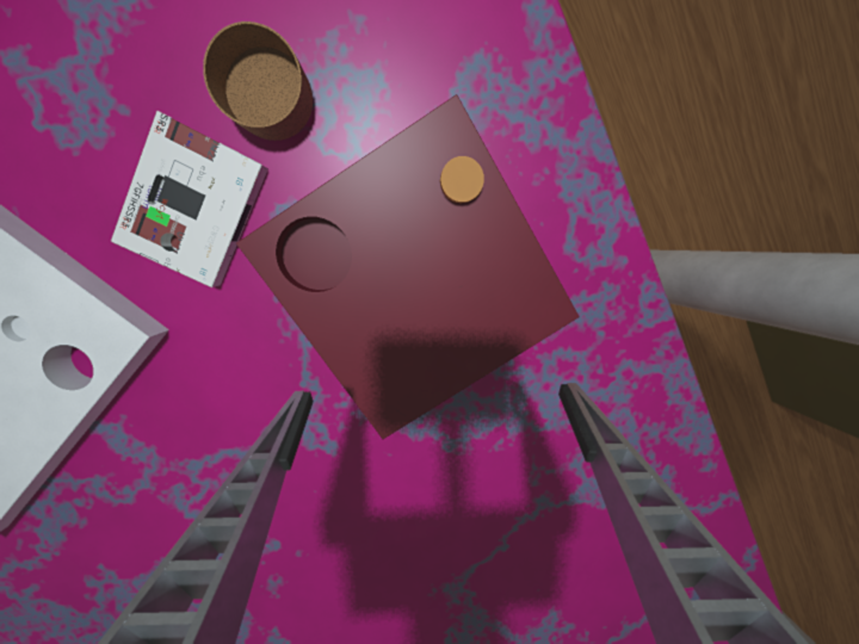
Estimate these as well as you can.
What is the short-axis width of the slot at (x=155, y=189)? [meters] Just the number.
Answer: 0.005
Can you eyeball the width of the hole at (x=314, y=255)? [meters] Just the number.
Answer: 0.040
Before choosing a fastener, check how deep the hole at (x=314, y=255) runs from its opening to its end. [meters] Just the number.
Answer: 0.011
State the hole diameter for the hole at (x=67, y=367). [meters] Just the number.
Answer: 0.030
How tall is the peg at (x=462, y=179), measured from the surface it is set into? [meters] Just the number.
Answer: 0.006
